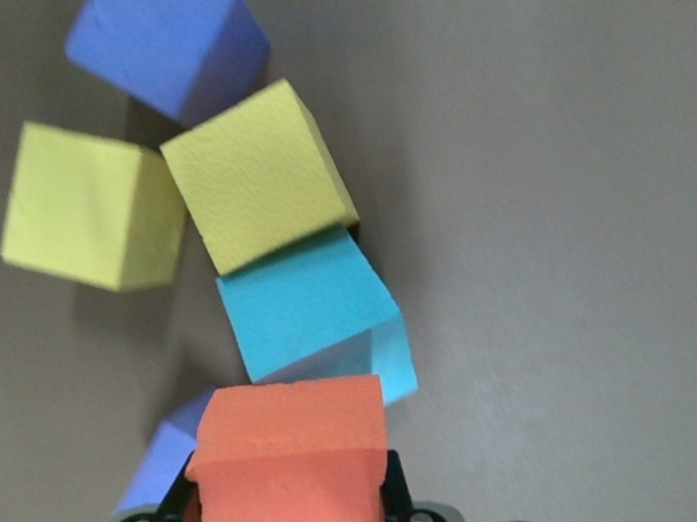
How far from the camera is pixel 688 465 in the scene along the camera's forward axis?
0.842ft

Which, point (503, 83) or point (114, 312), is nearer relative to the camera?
point (503, 83)

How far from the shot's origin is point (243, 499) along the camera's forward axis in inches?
5.11

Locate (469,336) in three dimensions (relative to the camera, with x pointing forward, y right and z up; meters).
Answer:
(0.266, 0.062, -0.039)

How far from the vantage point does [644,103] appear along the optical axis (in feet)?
0.843

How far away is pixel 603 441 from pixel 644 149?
5.73 inches

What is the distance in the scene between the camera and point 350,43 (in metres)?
0.269

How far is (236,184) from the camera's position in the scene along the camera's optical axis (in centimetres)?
21.5

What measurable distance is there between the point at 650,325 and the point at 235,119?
0.719ft

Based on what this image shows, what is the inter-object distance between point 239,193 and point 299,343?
67 mm

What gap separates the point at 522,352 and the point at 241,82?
7.71 inches

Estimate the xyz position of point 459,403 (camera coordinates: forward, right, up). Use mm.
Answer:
(267, 57, -74)

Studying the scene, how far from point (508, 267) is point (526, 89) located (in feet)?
0.289

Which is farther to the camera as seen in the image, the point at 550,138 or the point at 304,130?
the point at 550,138

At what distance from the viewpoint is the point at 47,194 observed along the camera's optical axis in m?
0.226

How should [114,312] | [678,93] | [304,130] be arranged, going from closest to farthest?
[304,130] → [678,93] → [114,312]

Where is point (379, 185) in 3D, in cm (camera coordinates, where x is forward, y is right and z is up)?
(27.0, 1.6, 3.9)

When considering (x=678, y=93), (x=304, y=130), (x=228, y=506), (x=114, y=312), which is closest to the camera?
(x=228, y=506)

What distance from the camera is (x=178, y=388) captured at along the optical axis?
0.283 metres

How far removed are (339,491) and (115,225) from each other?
0.512ft

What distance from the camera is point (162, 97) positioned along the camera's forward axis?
0.219 metres

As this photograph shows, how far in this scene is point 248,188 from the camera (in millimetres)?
214
